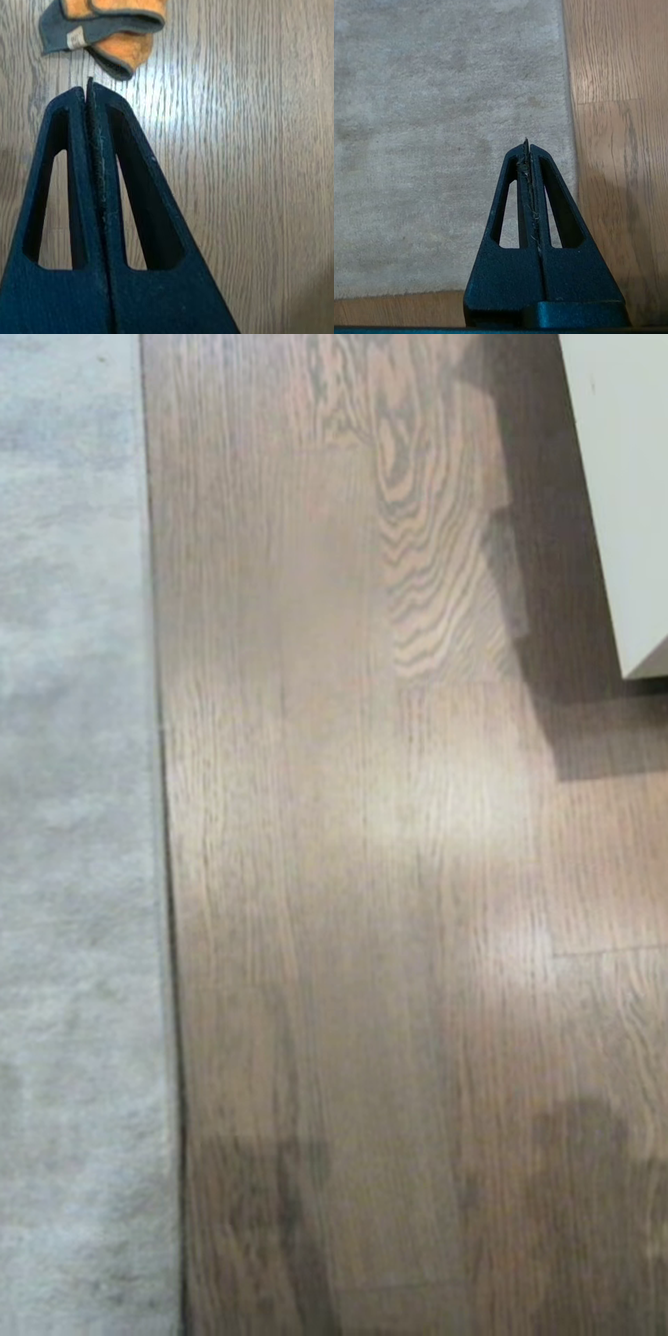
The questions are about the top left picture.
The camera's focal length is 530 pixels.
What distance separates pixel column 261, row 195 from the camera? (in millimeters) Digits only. 612
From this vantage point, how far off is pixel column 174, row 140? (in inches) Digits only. 23.0
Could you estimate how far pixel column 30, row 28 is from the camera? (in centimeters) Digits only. 53.8
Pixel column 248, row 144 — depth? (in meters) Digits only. 0.603
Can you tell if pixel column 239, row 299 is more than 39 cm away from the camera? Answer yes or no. Yes.
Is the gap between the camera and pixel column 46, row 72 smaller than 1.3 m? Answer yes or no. Yes.
